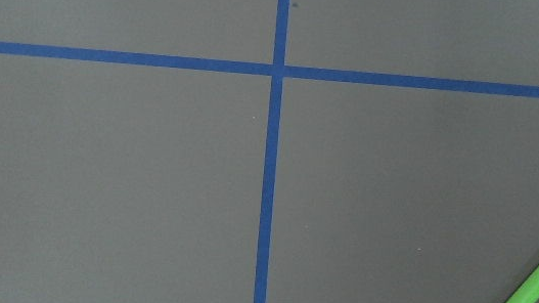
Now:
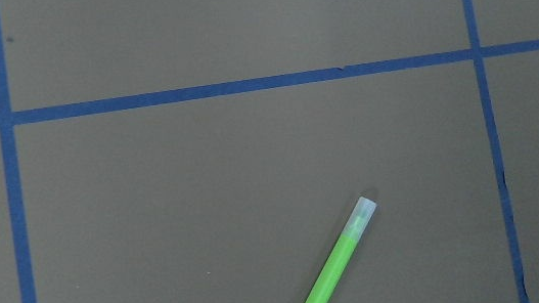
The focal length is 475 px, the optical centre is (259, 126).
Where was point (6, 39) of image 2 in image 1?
[292, 4]
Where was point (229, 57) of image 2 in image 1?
[479, 59]
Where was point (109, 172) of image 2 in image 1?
[352, 136]
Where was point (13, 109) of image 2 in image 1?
[286, 63]
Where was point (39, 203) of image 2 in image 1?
[289, 147]
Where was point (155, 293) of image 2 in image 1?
[368, 254]
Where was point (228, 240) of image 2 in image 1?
[443, 225]
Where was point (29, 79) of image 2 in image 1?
[303, 41]
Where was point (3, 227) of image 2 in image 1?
[257, 160]
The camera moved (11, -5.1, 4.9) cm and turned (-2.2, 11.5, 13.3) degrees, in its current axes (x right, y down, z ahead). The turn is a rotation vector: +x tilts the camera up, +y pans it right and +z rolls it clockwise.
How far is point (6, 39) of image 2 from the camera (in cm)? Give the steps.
In image 1: (292, 4)
Lens distortion: small
Without the rotation = (292, 4) rotated by (2.2, -11.5, -13.3) degrees = (165, -10)
Shift in x = 165 - 6 = 159 px
Pixels from centre = 165 - 259 = -94 px
Depth = (focal length · move right - pixels from centre · move ahead) / shift = (475 · 11 - (-94) · 4.9) / 159 = (5225 - (-460.6)) / 159 = 5685.6 / 159 = 35.8 cm
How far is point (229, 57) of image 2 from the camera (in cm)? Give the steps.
In image 1: (479, 59)
Lens distortion: small
Without the rotation = (479, 59) rotated by (2.2, -11.5, -13.3) degrees = (352, 10)
Shift in x = 352 - 229 = 123 px
Pixels from centre = 352 - 259 = 93 px
Depth = (focal length · move right - pixels from centre · move ahead) / shift = (475 · 11 - 93 · 4.9) / 123 = (5225 - 455.7) / 123 = 4769.3 / 123 = 38.8 cm
